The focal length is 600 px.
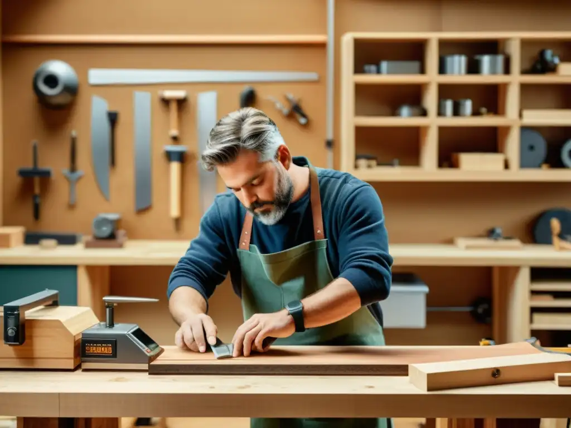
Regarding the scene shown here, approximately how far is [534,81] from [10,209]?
3.49 m

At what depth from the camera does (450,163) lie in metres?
3.92

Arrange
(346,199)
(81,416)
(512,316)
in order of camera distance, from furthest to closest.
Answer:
(512,316) > (346,199) > (81,416)

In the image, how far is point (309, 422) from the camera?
5.89 feet

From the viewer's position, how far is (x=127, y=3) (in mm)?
3982

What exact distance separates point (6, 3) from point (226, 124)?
9.88 feet

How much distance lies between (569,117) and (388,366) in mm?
2750

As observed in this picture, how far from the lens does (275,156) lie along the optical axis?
6.03ft

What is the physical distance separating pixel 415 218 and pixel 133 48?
7.22 feet

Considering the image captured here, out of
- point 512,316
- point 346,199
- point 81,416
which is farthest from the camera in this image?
point 512,316

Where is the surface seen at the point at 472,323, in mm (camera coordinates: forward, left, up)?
(4102, -1275, -749)

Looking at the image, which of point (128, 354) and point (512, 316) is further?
point (512, 316)

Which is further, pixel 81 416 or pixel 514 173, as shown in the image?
pixel 514 173

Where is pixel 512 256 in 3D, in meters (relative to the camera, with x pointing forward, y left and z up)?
(3.44, -1.30, -0.24)

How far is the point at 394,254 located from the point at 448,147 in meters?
0.97

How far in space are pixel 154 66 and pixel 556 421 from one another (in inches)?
123

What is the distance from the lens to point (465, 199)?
4047 mm

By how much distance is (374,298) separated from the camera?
1763 millimetres

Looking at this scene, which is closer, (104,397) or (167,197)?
(104,397)

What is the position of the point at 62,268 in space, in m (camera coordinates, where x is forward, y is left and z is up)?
(3.43, 1.28, -0.31)

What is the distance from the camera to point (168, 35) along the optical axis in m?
3.96

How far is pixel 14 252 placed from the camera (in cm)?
350

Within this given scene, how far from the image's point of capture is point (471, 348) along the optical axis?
1740mm
